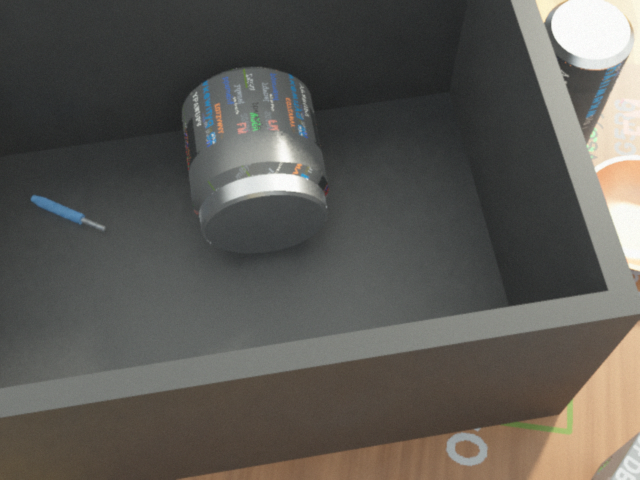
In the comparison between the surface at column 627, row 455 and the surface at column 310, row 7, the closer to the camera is the surface at column 627, row 455.
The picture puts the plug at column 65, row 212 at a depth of 24.3 inches.
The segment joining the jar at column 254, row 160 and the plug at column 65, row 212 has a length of 6.2 inches.
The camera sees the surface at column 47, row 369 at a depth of 22.7 inches.
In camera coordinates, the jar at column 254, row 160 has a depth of 21.3 inches.
